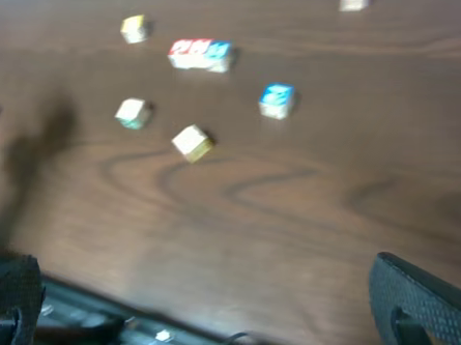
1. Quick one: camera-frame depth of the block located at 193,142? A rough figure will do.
0.43 meters
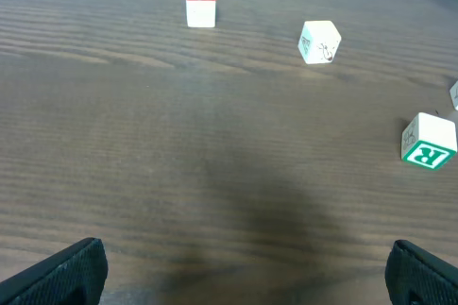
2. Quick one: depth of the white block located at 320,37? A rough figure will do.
0.30 meters
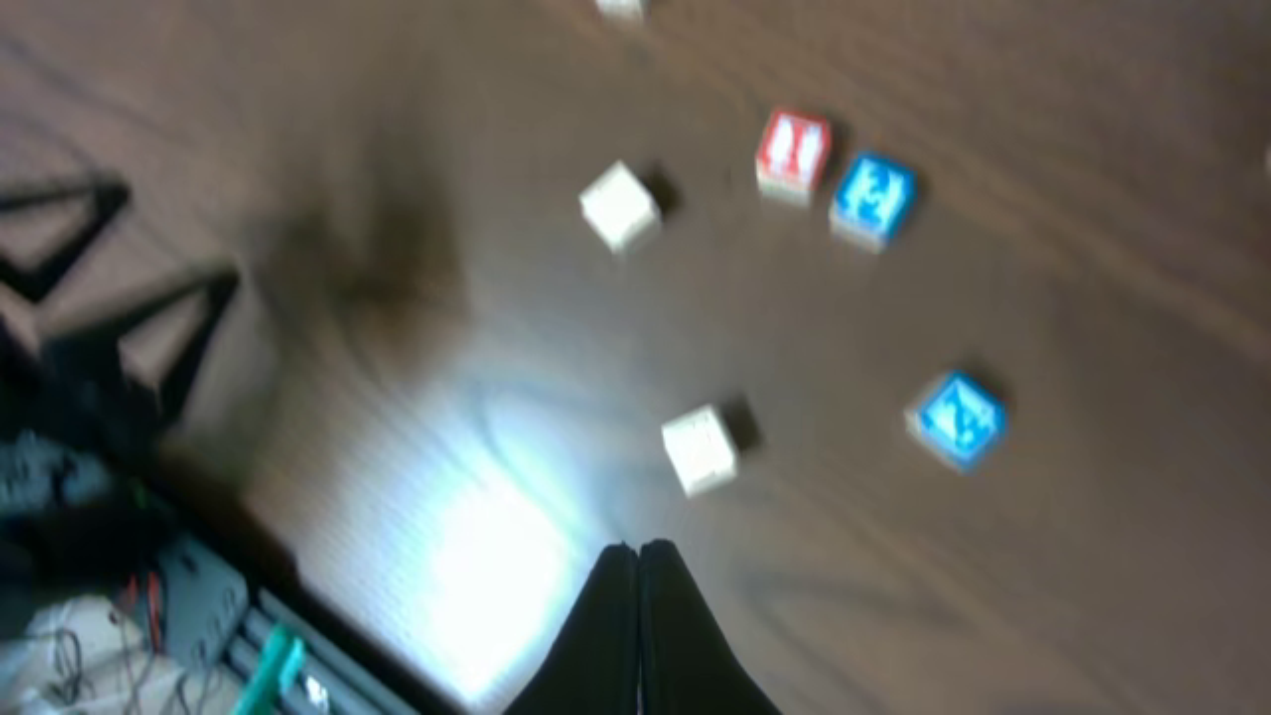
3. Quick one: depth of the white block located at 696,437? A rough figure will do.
0.33 meters
